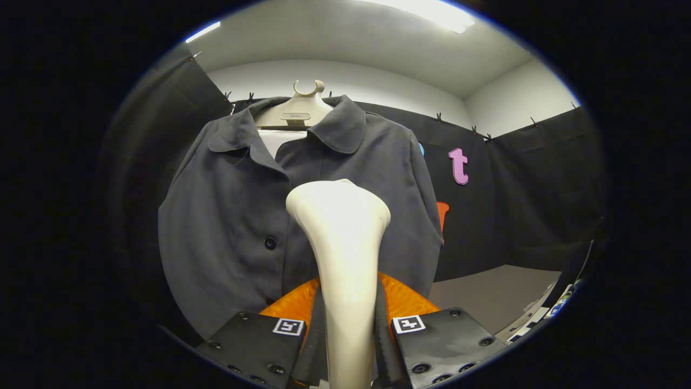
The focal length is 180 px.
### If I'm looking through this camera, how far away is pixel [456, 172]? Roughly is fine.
Approx. 1.06 metres

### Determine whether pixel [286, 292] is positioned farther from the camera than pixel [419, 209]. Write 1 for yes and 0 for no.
0

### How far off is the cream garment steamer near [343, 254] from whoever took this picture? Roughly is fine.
Approx. 0.11 metres

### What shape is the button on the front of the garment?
Round

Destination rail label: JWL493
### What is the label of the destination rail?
JWL493

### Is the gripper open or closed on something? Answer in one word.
Closed

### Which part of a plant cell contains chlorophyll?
The chloroplast

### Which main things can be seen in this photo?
A dark grey jacket on a cream hanger, a cream object held by a gripper, a pink letter t and black curtains.

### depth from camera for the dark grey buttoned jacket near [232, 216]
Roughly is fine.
Approx. 0.19 metres

